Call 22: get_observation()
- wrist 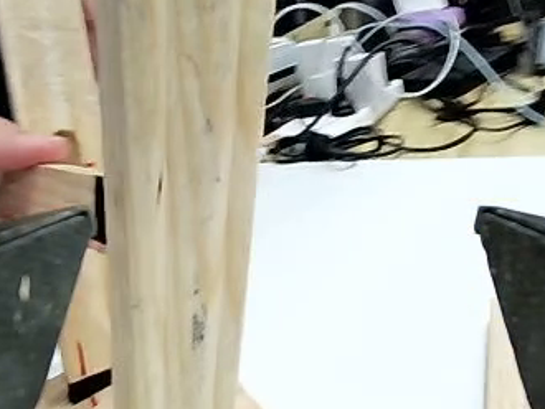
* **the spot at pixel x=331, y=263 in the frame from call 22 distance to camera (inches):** 14.3
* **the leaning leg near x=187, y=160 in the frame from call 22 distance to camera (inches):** 4.5
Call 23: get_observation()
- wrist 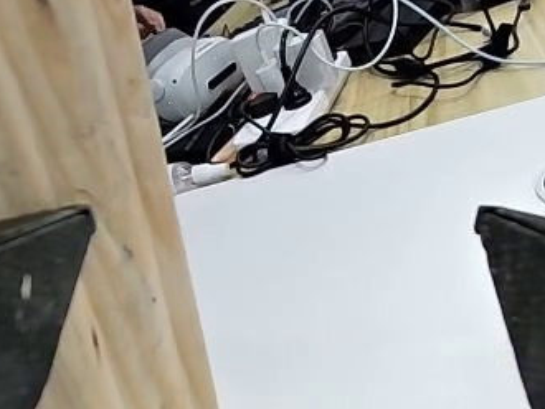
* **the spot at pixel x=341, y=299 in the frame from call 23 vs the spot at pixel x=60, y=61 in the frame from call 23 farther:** spot at pixel x=341, y=299 in the frame from call 23
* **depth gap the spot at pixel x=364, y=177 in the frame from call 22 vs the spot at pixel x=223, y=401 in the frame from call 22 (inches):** 12.6
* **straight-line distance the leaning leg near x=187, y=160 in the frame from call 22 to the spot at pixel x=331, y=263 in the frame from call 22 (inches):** 10.3
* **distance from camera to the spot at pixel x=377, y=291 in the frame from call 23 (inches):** 12.2
